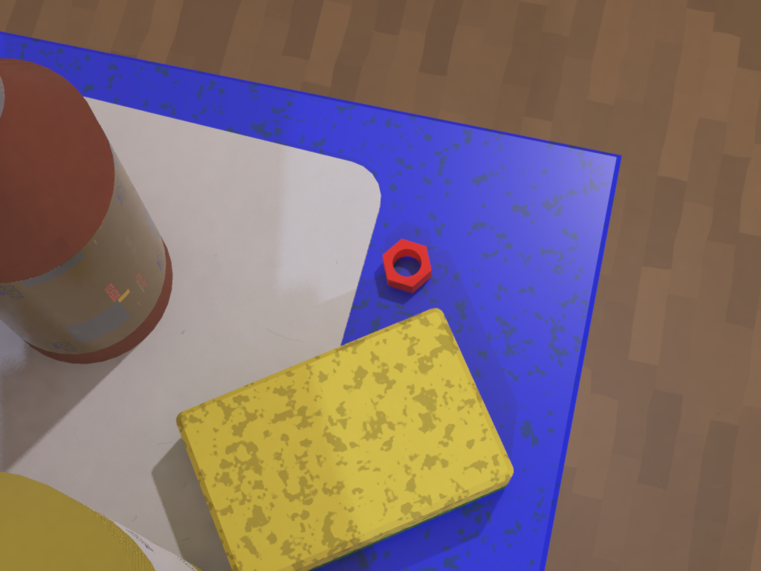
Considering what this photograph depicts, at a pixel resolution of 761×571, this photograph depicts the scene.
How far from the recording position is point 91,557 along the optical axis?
0.259 m

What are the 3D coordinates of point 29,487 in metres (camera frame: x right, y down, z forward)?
(-0.071, 0.041, 0.269)

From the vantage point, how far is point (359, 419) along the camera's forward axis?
0.438 m

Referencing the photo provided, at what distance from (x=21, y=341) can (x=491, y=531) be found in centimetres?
18.0

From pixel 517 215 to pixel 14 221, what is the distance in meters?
0.201

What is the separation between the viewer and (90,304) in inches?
16.33

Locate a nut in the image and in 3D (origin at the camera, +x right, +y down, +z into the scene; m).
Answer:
[413, 252], at (0.012, -0.012, 0.478)

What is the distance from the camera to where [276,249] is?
1.585 feet

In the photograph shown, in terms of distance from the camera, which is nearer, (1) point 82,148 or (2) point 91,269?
(1) point 82,148

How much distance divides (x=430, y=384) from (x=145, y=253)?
103 mm

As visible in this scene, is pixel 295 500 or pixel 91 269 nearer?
pixel 91 269

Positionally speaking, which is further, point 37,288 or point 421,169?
point 421,169

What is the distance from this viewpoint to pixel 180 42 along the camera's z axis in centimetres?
132.1

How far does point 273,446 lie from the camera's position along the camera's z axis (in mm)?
436

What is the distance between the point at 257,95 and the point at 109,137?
0.058m

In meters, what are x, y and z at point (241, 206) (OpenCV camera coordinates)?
(-0.051, -0.029, 0.488)

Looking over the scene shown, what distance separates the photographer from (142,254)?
42.9 centimetres

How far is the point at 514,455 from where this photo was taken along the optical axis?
46.2 centimetres
